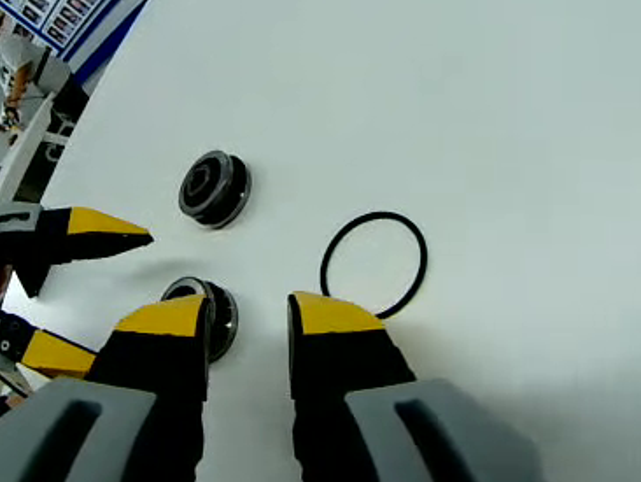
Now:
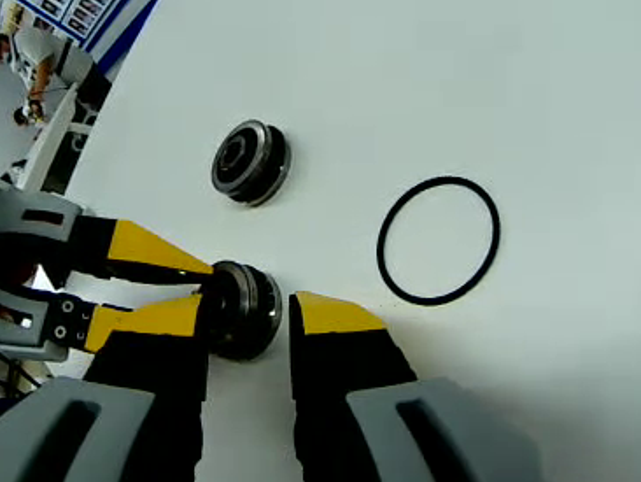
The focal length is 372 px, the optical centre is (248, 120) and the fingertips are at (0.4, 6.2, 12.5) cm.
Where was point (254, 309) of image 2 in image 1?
[213, 320]
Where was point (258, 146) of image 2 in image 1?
[221, 174]
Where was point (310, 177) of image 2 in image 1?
[268, 203]
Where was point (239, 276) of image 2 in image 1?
[200, 290]
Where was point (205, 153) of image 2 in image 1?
[174, 179]
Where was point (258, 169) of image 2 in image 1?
[220, 195]
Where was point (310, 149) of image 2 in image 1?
[269, 177]
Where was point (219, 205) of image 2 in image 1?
[185, 227]
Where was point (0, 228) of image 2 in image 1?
out of view
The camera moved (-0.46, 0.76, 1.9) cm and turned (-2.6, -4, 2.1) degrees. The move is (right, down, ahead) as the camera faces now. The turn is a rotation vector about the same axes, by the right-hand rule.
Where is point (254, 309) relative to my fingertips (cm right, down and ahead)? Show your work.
Match in image 1: (213, 320)
Lens distortion: too large to triangulate
Depth by eye: about 12.8 cm
Right of the camera: about 0.2 cm
Down from the camera: about 7.1 cm
From the fingertips = (right, down, depth) - fingertips = (0.2, 7.1, 12.8) - (0.4, 6.2, 12.5) = (-0.2, 0.9, 0.3) cm
Between the fingers? yes
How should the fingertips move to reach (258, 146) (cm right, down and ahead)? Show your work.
Match in image 1: (221, 174)
Lens distortion: too large to triangulate
Depth by eye: about 17.8 cm
Right of the camera = (x - centre x) * depth / focal length = (258 - 248) * 17.8 / 372 = 0.5 cm
Down from the camera = (y - centre y) * depth / focal length = (146 - 120) * 17.8 / 372 = 1.2 cm
From the fingertips = (right, down, depth) - fingertips = (0.5, 1.2, 17.8) - (0.4, 6.2, 12.5) = (0.1, -5.0, 5.3) cm
Between the fingers? no
